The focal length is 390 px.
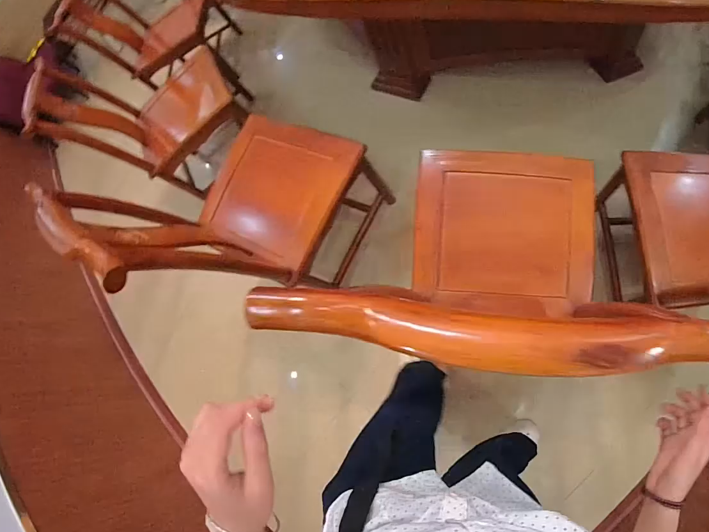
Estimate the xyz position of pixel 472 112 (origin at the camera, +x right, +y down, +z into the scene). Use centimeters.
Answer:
(44.6, -64.1, 146.9)

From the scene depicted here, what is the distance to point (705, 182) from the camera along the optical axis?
2.270 feet

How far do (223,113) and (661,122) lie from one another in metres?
1.696

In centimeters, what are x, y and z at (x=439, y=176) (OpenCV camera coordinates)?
(19.9, -21.9, 92.5)

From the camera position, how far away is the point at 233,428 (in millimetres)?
226

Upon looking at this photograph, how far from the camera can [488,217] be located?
2.844 ft

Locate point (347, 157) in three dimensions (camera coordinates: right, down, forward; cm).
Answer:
(-2.8, -28.4, 101.4)

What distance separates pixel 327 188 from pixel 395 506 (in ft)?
2.552

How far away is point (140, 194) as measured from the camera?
1.891 metres

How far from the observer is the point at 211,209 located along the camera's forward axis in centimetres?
111.6

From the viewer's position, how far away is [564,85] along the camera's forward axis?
51.01 inches

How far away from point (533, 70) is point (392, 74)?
0.570 meters

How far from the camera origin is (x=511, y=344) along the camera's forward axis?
280 millimetres

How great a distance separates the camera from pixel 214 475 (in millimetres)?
212

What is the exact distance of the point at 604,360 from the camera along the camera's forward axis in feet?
0.831
